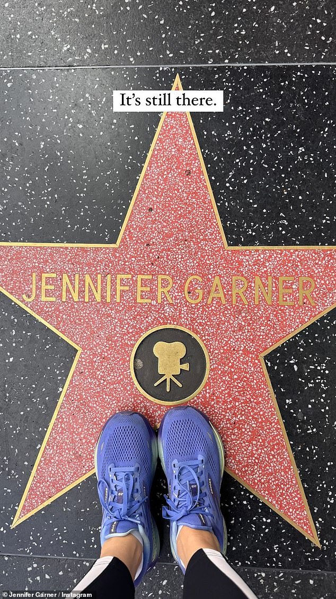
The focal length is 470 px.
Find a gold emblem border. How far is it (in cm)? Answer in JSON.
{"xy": [139, 384], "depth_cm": 84.3}
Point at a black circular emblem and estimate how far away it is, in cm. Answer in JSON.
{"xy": [169, 365], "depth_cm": 83.9}
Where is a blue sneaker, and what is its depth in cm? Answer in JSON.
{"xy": [128, 482], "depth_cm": 80.6}
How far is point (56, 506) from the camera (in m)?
0.839
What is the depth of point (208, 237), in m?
0.845
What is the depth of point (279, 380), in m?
0.833
